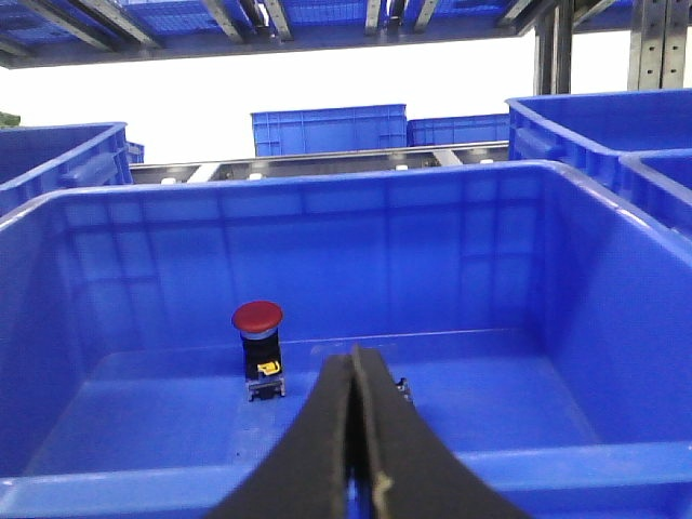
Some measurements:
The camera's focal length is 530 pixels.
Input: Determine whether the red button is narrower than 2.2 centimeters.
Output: no
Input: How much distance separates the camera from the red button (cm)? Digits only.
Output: 41.0
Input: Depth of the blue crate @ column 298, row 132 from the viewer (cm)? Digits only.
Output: 146.3
